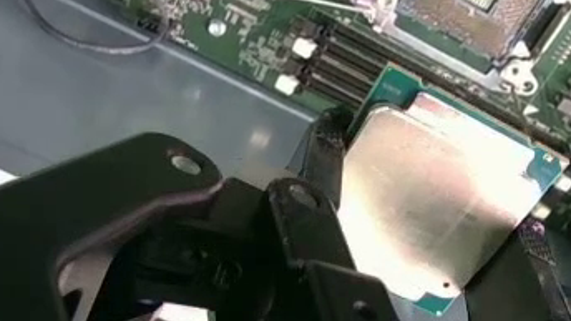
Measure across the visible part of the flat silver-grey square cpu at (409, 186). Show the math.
Physical span ≈ 4.2 cm
Opposite edges: (345, 151), (505, 239)
Apparent span = sqrt((505 - 345)^2 + (239 - 151)^2) = 183 px
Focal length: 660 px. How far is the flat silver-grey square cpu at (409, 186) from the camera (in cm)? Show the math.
Distance from the camera = focal length * physical span / apparent span = 660 * 4.2 / 183 = 15.1 cm
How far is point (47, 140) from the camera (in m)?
0.219
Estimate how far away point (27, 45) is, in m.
0.261
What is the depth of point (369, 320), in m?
0.088
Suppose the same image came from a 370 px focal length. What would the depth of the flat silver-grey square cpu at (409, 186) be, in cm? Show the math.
Distance from the camera = focal length * physical span / apparent span = 370 * 4.2 / 183 = 8.5 cm
